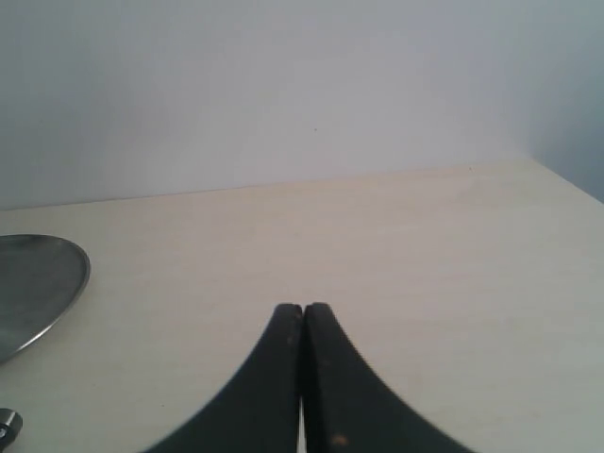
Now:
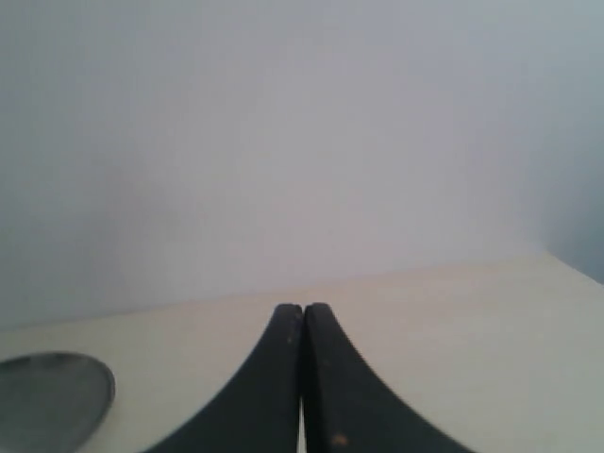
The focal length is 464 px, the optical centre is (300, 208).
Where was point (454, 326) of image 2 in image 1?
[434, 223]
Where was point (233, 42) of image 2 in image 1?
out of view
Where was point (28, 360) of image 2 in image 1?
[0, 239]
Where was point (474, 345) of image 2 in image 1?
[452, 242]
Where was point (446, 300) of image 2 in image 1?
[429, 200]
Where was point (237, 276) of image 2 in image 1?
[217, 168]
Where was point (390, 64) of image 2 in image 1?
out of view
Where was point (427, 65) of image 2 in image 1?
out of view
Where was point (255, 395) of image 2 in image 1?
on the gripper
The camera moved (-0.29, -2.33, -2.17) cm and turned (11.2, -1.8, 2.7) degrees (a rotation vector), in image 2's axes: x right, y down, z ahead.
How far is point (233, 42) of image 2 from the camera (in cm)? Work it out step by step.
In image 1: out of view, so can't triangulate
Estimated depth ≈ 58.5 cm
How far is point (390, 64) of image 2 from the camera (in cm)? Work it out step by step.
In image 1: out of view, so can't triangulate
Estimated depth ≈ 61.0 cm
